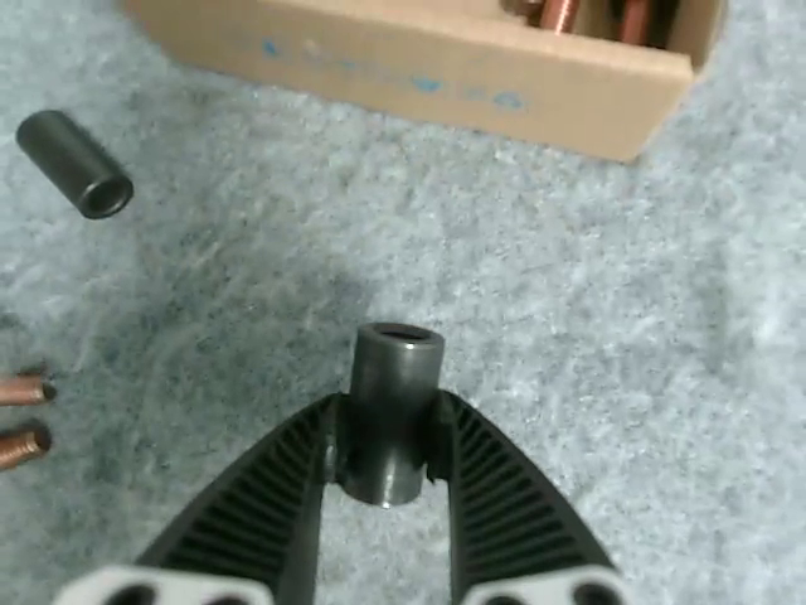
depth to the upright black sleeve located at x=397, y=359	12 cm.
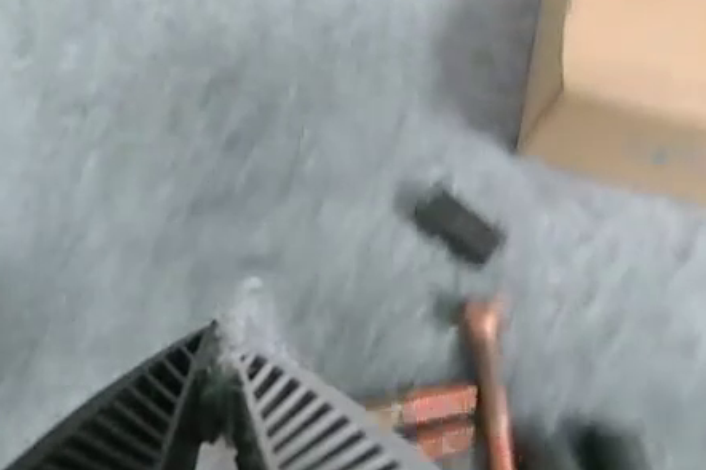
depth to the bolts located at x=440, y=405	24 cm.
